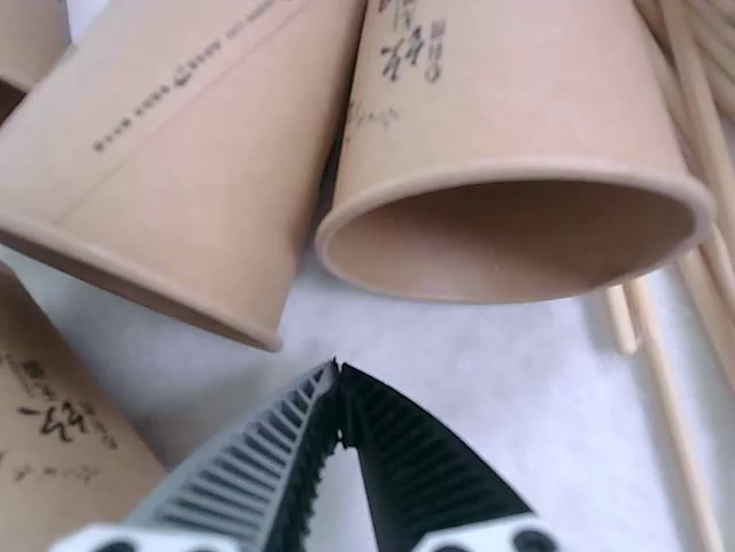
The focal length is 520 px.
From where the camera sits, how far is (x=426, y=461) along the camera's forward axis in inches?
3.73

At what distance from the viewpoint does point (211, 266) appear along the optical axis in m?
0.091

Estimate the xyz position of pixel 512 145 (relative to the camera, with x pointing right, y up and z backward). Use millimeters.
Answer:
(21, 19, -74)

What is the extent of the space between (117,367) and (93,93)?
0.283 feet

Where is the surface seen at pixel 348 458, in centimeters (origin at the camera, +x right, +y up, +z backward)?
(-0.5, -4.8, -13.7)

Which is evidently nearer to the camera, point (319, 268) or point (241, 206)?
point (241, 206)

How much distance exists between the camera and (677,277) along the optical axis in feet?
0.435

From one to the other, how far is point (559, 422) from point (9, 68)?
0.153m

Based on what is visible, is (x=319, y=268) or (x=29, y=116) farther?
(x=319, y=268)

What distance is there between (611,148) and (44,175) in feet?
0.285

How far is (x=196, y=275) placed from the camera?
0.289ft

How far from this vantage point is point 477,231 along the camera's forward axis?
0.441ft

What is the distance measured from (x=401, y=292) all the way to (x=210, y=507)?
6.5 centimetres

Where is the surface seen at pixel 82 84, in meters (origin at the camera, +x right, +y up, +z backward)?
(-0.051, 0.034, -0.092)

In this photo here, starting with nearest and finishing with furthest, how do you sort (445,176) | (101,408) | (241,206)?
(445,176) < (241,206) < (101,408)

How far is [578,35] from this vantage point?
0.083 meters

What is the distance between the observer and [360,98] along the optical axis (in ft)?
0.337

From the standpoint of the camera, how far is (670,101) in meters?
0.141

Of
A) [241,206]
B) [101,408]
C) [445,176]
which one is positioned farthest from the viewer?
[101,408]

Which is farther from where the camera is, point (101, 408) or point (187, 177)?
point (101, 408)

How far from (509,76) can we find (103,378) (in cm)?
13.4

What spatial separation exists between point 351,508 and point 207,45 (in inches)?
4.44

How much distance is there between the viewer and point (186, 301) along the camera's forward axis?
0.087 meters
